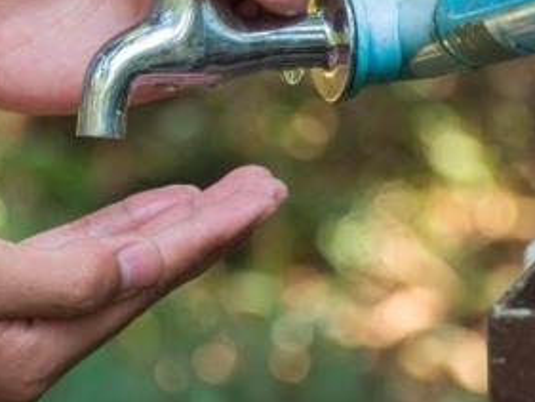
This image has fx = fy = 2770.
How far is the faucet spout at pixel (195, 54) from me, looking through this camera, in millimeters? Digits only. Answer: 966
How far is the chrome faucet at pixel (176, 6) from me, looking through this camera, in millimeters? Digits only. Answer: 968
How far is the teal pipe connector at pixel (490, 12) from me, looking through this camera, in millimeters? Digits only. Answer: 832
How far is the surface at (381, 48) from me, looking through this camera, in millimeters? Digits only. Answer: 893
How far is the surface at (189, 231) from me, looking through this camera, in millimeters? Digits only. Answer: 951
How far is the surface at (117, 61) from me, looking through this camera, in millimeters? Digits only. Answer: 958
